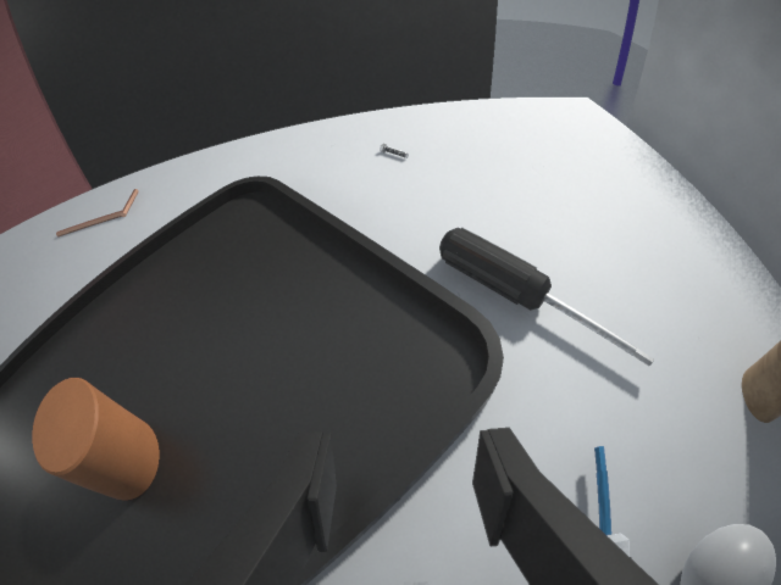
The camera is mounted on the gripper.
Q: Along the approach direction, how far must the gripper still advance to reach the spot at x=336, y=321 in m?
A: For the fingertips to be even with the spot at x=336, y=321, the arm must advance 0.080m.
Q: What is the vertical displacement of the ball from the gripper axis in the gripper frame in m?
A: From the hand camera's perspective, the ball is offset from the gripper centerline by 0.033m down.
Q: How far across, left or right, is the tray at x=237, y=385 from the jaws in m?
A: Measured left/right from the fingertips, the tray sits 0.070m to the left.
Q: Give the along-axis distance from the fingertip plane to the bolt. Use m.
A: Projected onto the approach axis, the distance from the fingertips to the bolt comes to 0.191m.
